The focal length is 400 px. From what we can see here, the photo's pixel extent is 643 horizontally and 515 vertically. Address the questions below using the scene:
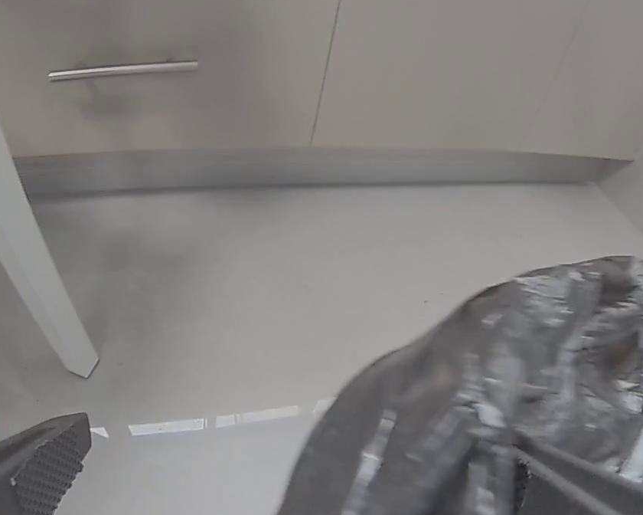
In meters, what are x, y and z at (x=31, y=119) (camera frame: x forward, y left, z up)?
(0.353, 0.321, 0.152)

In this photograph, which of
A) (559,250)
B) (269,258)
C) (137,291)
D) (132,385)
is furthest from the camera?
(559,250)

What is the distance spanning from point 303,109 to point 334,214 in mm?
184

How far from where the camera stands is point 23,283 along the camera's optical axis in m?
0.236

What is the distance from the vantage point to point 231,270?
0.486 meters

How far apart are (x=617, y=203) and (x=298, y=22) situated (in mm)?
877

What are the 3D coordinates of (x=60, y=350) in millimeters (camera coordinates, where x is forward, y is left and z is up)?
(311, 235, -89)

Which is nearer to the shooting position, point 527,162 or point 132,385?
point 132,385

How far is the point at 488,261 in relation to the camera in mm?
604

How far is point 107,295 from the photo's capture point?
0.417 meters

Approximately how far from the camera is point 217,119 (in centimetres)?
43.8

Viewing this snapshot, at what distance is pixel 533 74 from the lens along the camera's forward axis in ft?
1.721

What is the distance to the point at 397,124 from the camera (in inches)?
20.63

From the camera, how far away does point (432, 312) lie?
51.1 cm

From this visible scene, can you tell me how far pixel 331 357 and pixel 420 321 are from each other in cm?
13.3

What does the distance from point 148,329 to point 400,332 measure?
29.2 centimetres

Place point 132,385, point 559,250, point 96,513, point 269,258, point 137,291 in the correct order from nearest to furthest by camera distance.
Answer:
point 96,513, point 132,385, point 137,291, point 269,258, point 559,250

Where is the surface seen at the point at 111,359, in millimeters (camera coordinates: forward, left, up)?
(369, 214, -109)

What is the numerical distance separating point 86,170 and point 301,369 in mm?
399

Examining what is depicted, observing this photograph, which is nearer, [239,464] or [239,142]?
[239,464]

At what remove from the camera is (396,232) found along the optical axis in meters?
0.603

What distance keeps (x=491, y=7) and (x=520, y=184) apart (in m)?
0.454
